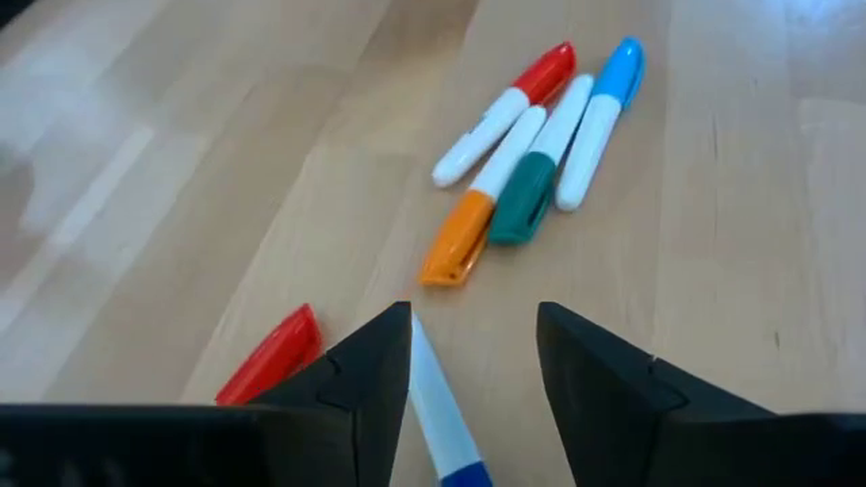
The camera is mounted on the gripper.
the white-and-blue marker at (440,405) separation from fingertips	1.2 inches.
